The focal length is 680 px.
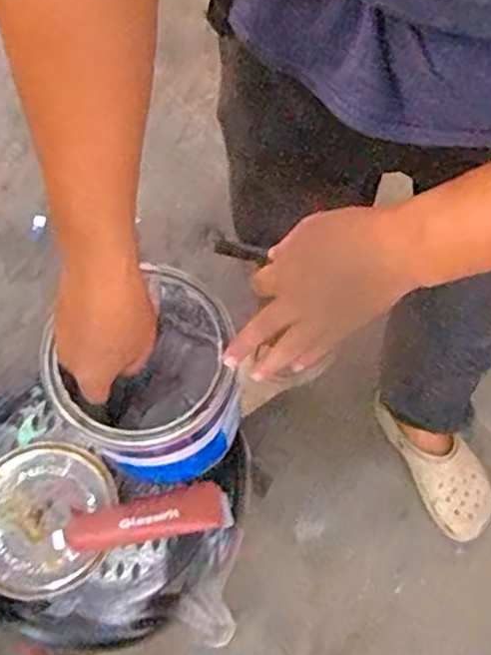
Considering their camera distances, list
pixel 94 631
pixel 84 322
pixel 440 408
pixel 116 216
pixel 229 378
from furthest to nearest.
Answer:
pixel 440 408
pixel 94 631
pixel 229 378
pixel 84 322
pixel 116 216

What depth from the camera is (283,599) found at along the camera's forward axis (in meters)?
1.139

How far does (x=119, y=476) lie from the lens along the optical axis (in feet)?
2.481

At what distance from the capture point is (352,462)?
122.1cm

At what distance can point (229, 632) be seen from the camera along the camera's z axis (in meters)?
1.104

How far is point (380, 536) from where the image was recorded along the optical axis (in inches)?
46.80

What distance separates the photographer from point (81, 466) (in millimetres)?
747

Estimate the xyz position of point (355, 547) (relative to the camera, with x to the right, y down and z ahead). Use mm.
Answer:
(192, 383, 1180)

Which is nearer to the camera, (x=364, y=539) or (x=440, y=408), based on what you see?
(x=440, y=408)

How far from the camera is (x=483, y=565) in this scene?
1176 millimetres

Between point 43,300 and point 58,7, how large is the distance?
0.997 meters

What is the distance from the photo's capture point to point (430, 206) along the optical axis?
42.8cm

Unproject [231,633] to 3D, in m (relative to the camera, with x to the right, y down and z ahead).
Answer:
(-0.023, 0.494, 1.102)

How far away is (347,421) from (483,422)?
0.834 feet

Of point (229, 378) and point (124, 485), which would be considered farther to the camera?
point (124, 485)

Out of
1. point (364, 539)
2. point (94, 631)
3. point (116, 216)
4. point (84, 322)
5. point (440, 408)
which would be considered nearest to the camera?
point (116, 216)

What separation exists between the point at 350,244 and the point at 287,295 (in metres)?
0.068

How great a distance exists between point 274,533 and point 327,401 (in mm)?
249

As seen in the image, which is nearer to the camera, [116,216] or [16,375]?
[116,216]

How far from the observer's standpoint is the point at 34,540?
27.94 inches

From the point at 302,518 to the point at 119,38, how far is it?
3.134 ft

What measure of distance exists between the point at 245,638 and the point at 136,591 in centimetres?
48.3

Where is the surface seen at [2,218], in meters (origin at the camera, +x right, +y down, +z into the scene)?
(-0.497, -0.224, 1.390)
